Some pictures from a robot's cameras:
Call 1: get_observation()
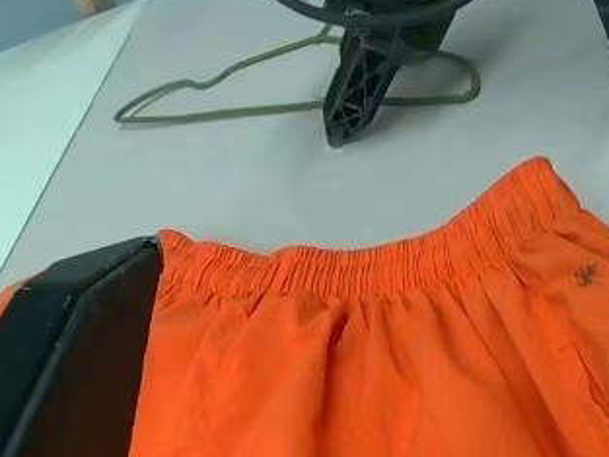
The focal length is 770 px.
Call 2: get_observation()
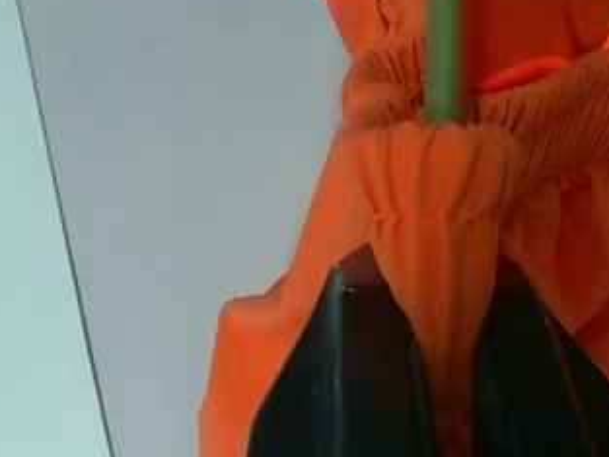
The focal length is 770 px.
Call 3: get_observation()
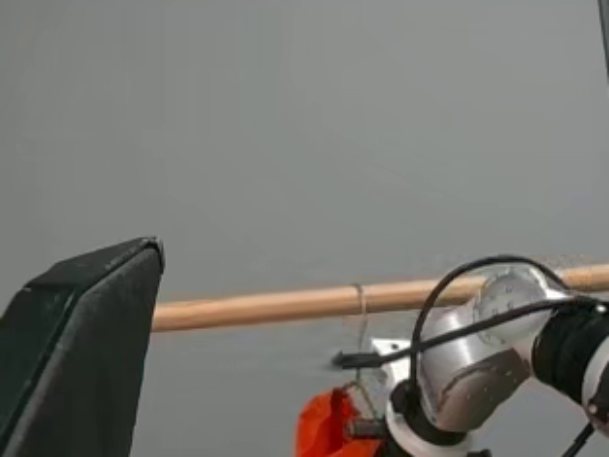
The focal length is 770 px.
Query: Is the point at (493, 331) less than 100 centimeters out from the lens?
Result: Yes
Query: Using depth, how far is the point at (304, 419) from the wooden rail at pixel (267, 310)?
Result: 10.2 centimeters
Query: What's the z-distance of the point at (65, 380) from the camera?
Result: 7.2 centimeters
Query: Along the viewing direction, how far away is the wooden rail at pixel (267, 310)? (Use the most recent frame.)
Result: 63.8 centimeters
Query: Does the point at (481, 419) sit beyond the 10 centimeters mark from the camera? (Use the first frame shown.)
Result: Yes
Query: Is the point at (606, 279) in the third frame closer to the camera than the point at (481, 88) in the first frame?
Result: No
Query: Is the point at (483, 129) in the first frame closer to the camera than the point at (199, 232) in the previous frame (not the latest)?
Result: No
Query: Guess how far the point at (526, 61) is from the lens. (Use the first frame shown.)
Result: 40.9 centimeters
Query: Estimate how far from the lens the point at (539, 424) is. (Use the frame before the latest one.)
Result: 6.3 centimeters
